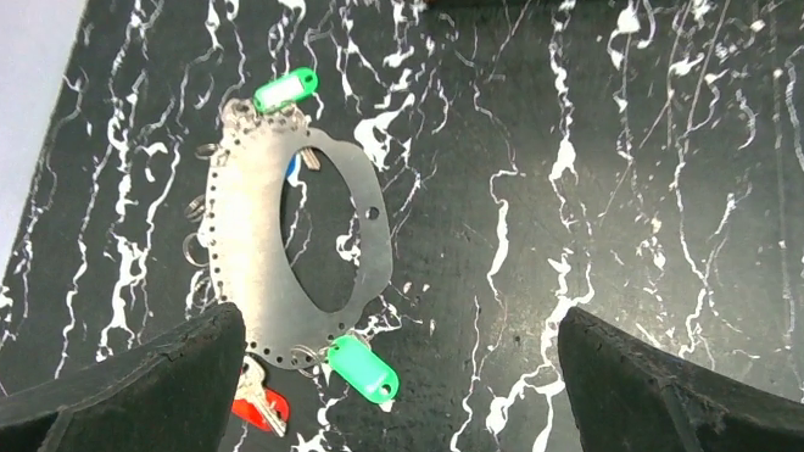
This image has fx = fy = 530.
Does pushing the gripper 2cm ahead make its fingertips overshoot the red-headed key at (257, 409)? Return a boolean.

False

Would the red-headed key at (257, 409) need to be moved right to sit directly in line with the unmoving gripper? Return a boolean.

True

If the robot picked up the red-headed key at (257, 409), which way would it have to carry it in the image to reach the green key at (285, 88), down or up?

Up

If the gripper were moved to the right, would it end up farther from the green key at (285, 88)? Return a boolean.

True

